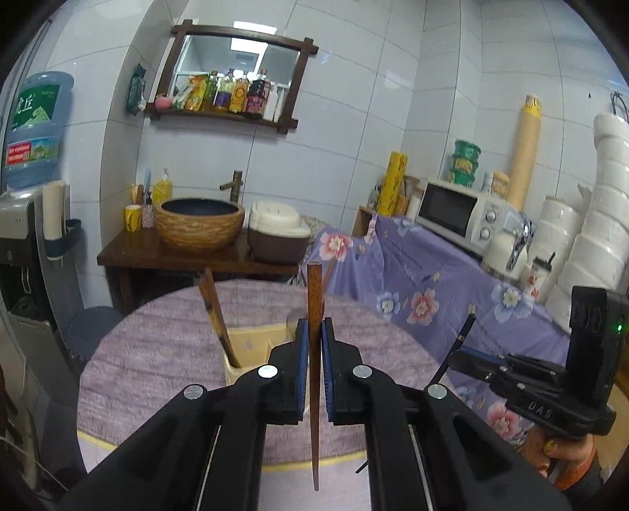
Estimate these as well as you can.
Distance from point column 348, row 208 to the basin at column 201, row 223? 0.913 meters or so.
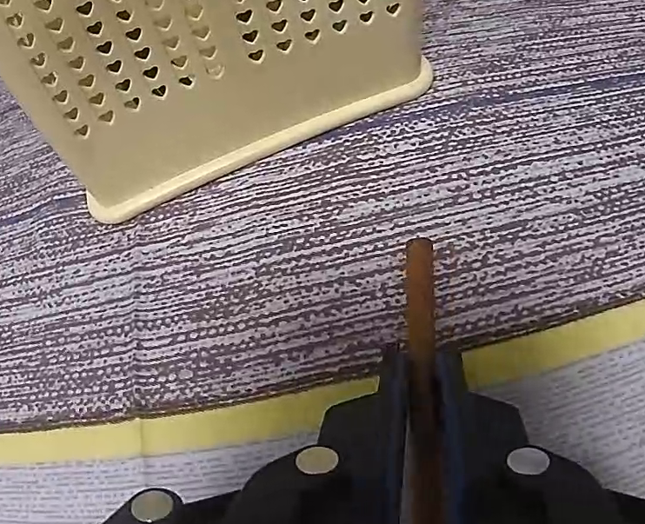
Distance from the brown wooden chopstick at column 422, row 300 to point column 222, row 314? 0.056 meters or so.
